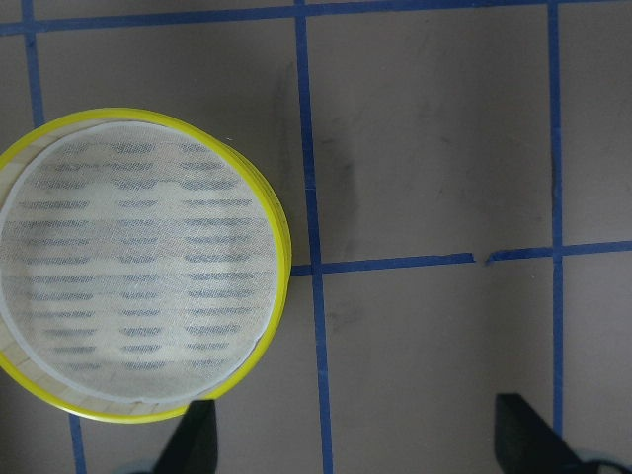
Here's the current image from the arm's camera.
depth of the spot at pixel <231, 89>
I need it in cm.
The spot at pixel <231, 89> sits about 41.7 centimetres away.
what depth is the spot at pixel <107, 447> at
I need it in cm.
Looks like 44.8 centimetres.
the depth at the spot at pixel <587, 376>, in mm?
Maybe 461 millimetres.
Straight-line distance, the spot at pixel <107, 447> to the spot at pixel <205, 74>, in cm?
roughly 37.3 centimetres
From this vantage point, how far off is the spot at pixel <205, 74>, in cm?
Depth: 41.4 centimetres.
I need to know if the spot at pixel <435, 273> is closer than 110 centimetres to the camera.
Yep.
